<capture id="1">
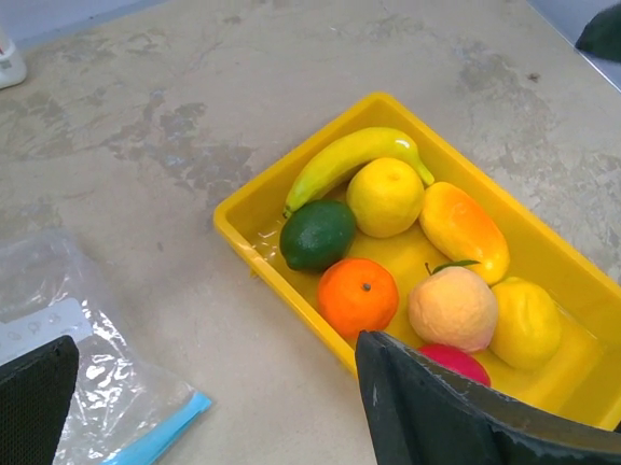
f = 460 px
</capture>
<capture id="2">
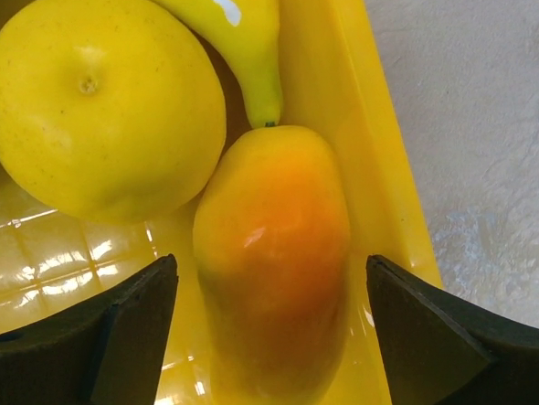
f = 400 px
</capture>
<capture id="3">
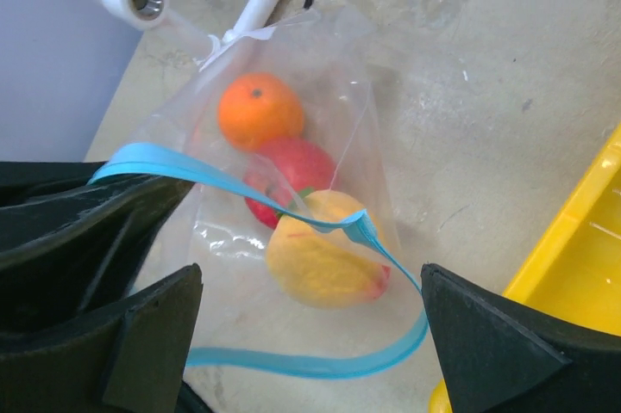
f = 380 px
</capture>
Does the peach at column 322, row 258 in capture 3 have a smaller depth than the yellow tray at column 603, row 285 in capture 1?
yes
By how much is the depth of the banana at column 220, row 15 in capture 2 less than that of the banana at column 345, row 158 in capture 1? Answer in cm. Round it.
34 cm
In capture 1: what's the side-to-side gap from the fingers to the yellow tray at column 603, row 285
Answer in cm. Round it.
34 cm right
